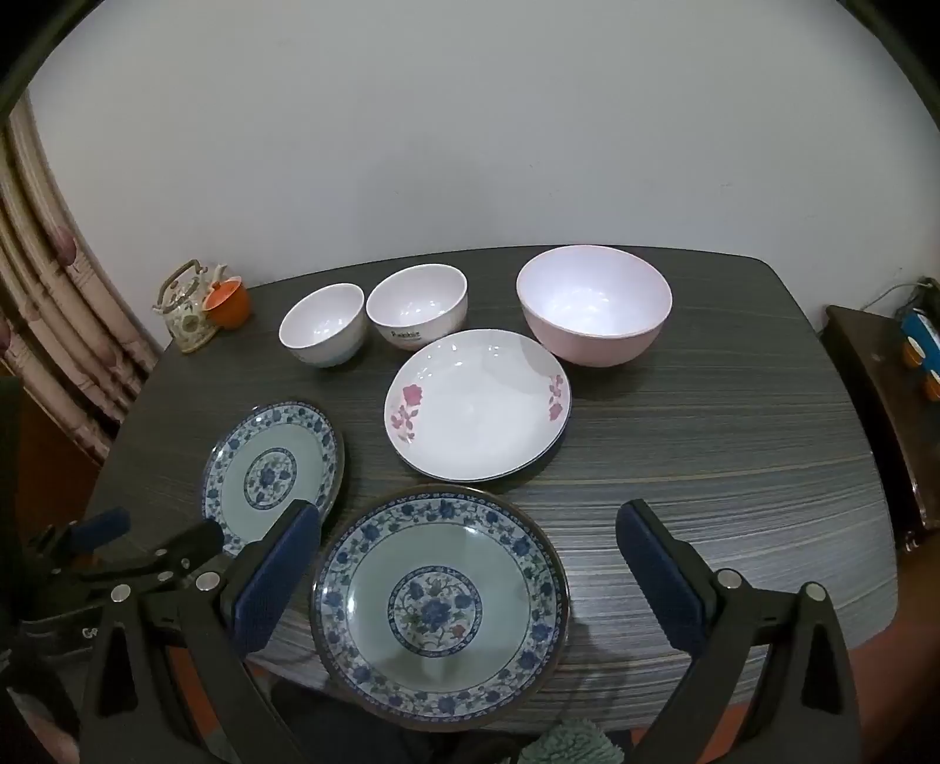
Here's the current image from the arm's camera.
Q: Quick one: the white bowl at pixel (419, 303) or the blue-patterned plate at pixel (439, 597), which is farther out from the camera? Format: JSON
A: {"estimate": "white bowl"}
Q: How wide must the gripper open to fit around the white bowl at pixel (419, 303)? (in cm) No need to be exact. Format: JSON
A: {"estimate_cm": 12}
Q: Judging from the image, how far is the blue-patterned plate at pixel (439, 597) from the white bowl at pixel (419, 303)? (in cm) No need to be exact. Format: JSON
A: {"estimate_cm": 33}
